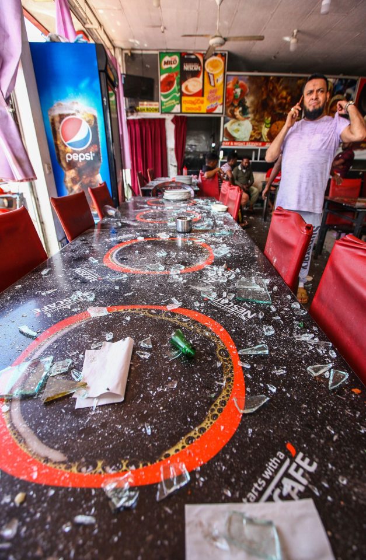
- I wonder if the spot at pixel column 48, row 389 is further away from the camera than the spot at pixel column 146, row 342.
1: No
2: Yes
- 1
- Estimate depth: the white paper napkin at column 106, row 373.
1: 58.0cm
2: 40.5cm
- 1
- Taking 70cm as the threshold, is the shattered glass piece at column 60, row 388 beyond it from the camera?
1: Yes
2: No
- 2
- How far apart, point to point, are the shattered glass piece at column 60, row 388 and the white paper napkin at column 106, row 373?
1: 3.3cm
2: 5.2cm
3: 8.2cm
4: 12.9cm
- 3
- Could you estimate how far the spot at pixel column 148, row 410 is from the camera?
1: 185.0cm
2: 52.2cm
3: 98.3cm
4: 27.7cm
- 2
